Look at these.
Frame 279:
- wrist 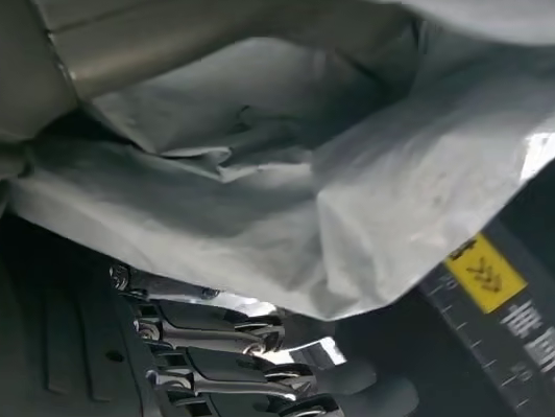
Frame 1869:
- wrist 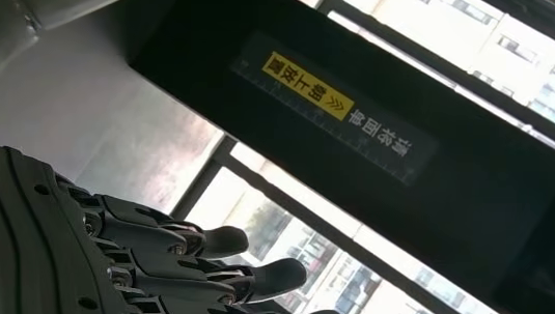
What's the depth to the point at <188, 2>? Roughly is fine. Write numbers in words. Forty-five centimetres
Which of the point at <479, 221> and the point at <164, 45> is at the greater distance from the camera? The point at <164, 45>
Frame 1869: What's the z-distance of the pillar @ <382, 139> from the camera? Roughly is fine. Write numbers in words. Thirty-nine centimetres
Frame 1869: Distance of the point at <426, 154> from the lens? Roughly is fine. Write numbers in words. Thirty-nine centimetres
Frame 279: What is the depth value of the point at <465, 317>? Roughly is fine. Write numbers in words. Twenty-one centimetres
